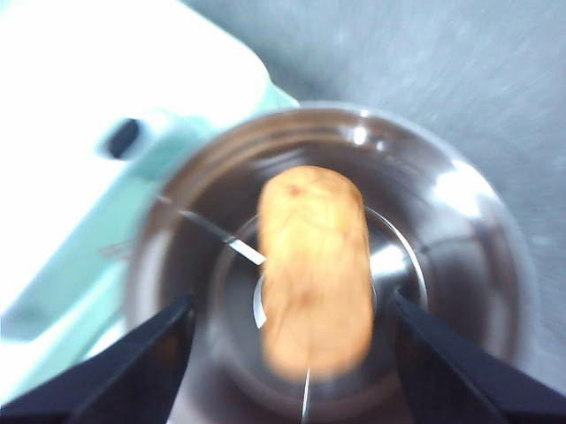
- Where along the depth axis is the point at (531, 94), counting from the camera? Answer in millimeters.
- 299 mm
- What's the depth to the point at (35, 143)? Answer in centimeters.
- 22 cm
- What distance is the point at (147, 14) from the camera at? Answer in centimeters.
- 23 cm
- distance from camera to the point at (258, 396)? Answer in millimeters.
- 203 mm
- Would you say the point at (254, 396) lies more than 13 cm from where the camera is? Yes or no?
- Yes
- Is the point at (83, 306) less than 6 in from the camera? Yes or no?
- No
